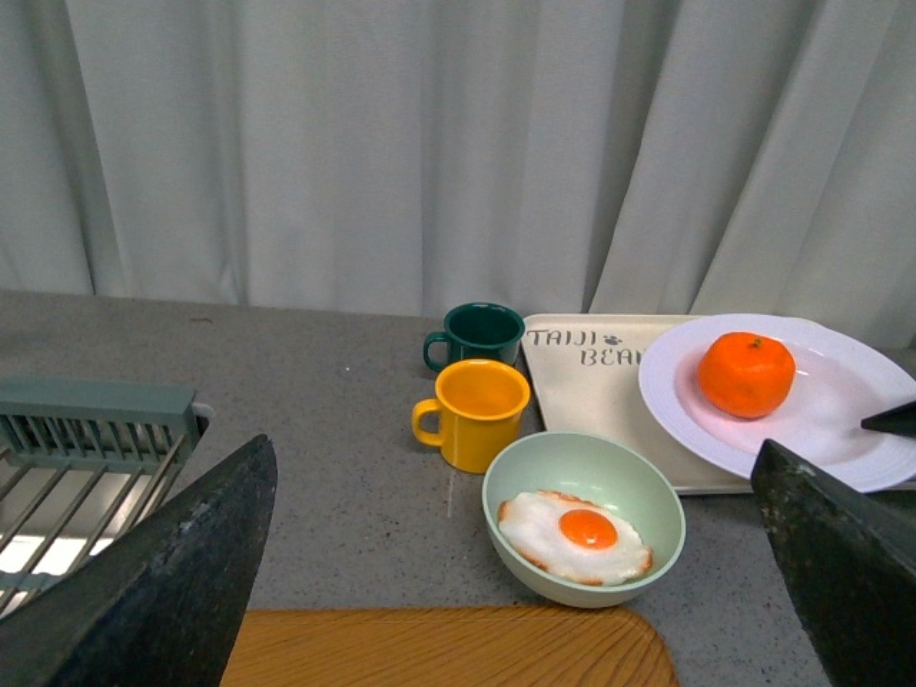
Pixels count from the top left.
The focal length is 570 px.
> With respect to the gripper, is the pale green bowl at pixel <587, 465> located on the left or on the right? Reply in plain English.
To line up with the pale green bowl at pixel <587, 465>, the gripper must shift right.
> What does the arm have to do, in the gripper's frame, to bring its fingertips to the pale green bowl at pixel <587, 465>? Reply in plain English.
The TCP reaches the pale green bowl at pixel <587, 465> after a tool-frame translation of 0.090 meters to the right, 0.227 meters down and 0.255 meters forward.
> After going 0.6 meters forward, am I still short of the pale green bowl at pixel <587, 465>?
No.
